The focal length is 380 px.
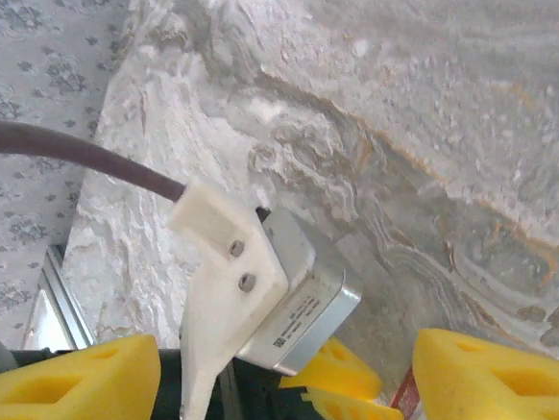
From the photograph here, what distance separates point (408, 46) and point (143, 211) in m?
0.294

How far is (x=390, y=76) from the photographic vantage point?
20.7cm

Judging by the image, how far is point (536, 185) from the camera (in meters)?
0.157

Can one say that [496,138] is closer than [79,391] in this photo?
No

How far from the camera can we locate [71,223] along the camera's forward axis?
0.587m

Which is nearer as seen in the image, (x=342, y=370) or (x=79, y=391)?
(x=79, y=391)

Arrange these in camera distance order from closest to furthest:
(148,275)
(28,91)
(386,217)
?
1. (386,217)
2. (148,275)
3. (28,91)

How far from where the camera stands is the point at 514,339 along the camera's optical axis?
0.519 feet

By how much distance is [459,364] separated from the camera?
7.2 cm

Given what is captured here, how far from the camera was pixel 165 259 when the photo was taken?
1.149ft

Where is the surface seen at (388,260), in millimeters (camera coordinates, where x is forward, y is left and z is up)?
(200, -58, -27)

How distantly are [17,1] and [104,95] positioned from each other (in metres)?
0.139

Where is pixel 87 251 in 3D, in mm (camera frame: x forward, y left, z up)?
(479, 245, -53)

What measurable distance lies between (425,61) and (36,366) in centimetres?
20.5

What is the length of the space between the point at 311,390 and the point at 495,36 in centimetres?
17.8

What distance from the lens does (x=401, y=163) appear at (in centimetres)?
19.9

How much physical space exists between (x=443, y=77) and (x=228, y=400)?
0.176 metres

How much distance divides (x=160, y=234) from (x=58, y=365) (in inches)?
11.53

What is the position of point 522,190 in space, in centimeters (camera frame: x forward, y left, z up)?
(16.0, -10.5, 0.8)

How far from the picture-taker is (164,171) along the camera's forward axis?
0.364 metres

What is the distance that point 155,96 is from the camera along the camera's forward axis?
390 mm

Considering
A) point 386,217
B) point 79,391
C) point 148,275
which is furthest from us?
point 148,275
